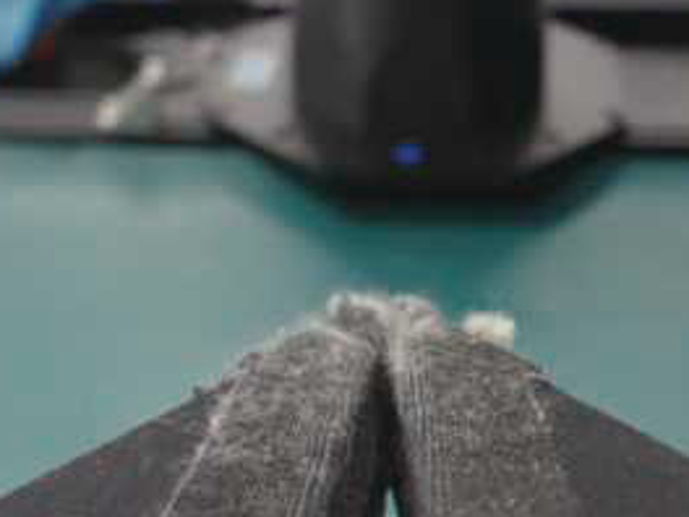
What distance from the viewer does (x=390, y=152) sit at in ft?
2.604

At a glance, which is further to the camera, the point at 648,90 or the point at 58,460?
the point at 648,90

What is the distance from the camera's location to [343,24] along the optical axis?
0.780m

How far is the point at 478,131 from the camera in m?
0.801

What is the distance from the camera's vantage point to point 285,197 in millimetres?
796

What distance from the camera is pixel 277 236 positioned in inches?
30.05

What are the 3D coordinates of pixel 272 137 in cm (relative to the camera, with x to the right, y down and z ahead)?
(-3.4, -5.8, 81.3)

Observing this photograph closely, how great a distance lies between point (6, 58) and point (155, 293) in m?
0.241

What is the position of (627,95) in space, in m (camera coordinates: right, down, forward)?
(0.150, -0.086, 0.895)

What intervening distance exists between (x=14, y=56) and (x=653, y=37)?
0.357m

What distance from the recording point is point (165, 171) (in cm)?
82.0

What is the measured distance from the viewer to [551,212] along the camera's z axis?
78.4cm

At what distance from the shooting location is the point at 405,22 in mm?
768

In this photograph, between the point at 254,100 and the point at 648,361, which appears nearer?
the point at 648,361

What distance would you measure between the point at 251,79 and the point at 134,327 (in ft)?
0.705

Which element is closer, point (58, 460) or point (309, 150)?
point (58, 460)

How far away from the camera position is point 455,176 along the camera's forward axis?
2.567 feet

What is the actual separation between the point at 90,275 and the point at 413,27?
7.20 inches

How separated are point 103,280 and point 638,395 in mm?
235

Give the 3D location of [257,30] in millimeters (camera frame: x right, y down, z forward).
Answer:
(-47, -124, 930)

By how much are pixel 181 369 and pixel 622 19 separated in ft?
1.371
